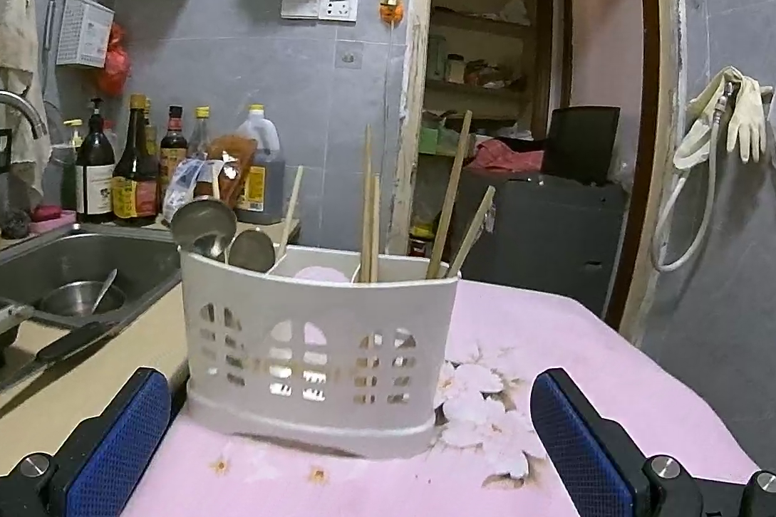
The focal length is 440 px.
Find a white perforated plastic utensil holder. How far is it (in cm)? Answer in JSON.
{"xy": [318, 362], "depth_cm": 26.2}
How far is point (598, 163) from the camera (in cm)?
136.7
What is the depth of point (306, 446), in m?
0.28
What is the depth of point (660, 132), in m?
0.93
